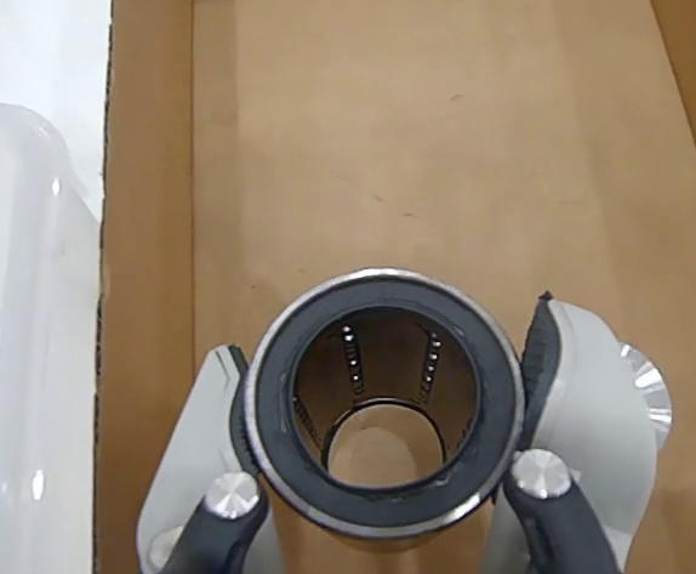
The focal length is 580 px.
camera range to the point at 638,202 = 0.219 m
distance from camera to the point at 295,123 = 0.248 m
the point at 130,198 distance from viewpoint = 0.180 m
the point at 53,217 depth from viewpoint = 0.131 m
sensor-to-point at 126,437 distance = 0.151 m
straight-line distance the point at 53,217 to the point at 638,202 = 0.197 m
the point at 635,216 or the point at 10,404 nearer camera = The point at 10,404
